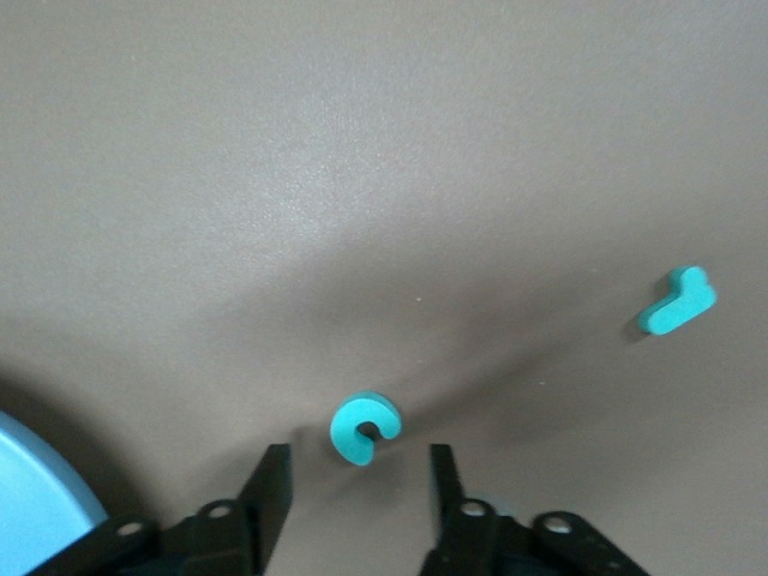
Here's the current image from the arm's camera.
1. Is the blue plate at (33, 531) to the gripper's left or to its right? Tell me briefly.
Left, that's it.
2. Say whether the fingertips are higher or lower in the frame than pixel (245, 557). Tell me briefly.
The fingertips are higher in the frame.
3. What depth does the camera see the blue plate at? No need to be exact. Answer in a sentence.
The blue plate sits about 17 centimetres away.
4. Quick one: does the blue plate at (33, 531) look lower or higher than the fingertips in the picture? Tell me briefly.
The blue plate at (33, 531) is lower in the picture.
